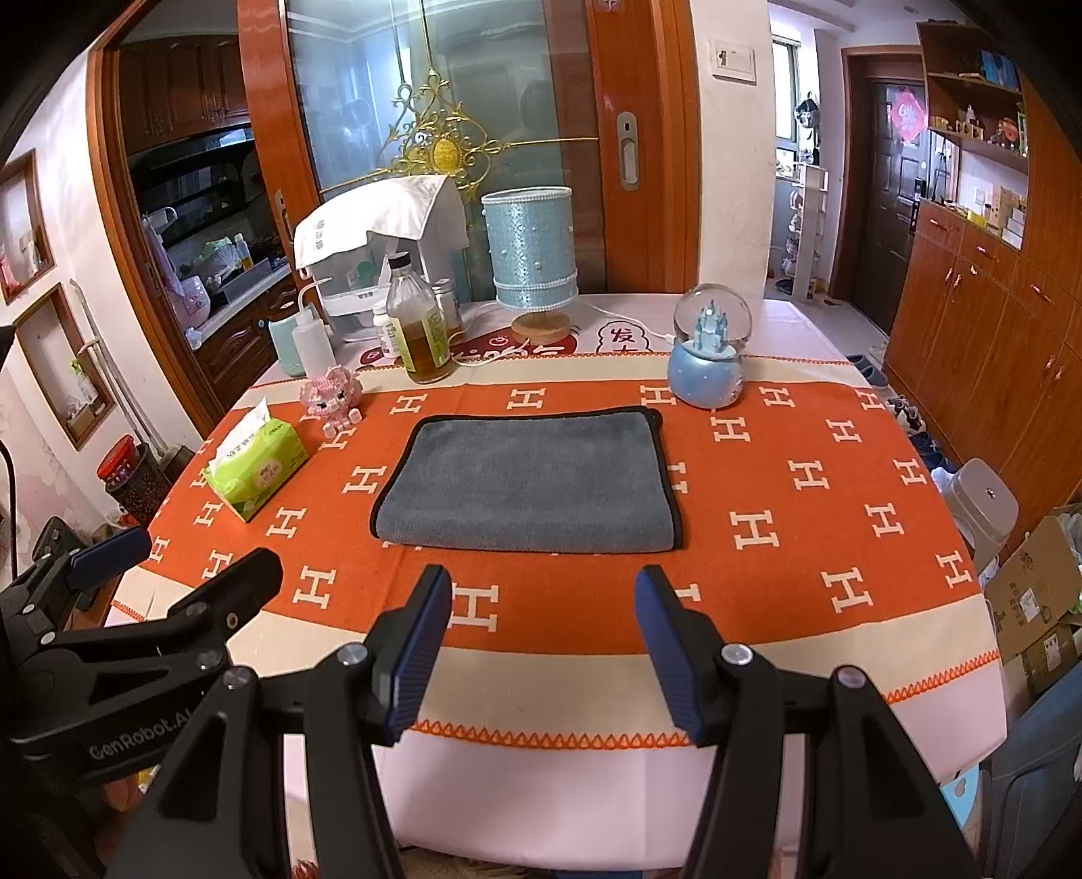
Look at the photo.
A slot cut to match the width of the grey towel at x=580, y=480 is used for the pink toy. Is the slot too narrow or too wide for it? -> Too wide.
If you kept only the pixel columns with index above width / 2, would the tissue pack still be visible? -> No.
